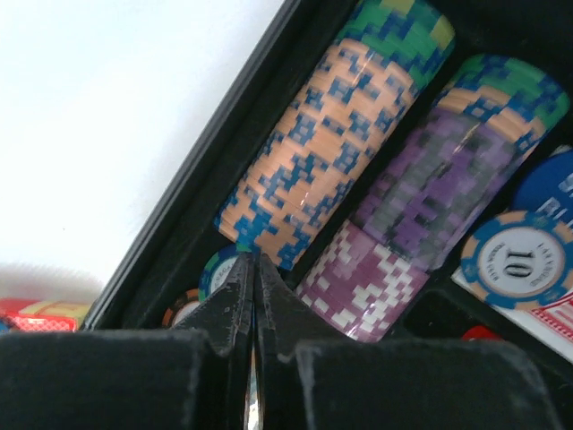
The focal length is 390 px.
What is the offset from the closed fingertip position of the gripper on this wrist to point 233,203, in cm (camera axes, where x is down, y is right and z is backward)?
(-2.2, -0.9, -0.4)

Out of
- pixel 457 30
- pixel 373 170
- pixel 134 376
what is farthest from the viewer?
pixel 373 170

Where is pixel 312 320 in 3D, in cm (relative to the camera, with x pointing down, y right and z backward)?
(2.3, 0.5, -8.4)

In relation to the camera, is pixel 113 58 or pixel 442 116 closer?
pixel 442 116

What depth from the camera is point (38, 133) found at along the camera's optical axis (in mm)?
200

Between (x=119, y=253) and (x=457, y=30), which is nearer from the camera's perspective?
(x=457, y=30)

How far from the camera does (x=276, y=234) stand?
0.147 meters

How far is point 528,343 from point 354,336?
0.256 feet

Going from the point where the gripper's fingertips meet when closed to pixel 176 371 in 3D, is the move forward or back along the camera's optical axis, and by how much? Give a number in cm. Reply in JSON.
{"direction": "back", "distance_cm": 11.8}

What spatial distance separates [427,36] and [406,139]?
0.121 feet

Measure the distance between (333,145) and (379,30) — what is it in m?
0.042

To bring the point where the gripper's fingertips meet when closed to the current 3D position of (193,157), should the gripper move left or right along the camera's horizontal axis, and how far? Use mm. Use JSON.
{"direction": "left", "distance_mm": 22}

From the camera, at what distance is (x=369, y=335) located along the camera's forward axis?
0.493ft

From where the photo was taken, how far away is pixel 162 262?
164 millimetres

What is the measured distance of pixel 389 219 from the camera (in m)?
0.144

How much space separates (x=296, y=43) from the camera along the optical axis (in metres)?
0.146

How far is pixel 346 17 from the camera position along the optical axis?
144 millimetres

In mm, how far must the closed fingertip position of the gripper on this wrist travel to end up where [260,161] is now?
38

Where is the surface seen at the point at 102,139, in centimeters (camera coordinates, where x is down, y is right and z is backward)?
(-4.0, -9.7, -19.6)

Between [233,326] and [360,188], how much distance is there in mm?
97

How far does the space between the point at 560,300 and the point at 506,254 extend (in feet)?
0.100

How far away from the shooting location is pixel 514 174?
15.4 cm

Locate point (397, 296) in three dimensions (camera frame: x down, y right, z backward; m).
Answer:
(0.031, 0.041, -0.147)

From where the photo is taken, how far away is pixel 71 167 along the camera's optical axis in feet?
0.656

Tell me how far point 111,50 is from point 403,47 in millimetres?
144

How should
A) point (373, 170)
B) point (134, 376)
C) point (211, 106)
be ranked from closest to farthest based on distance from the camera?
point (134, 376)
point (373, 170)
point (211, 106)

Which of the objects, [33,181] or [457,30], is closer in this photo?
[457,30]
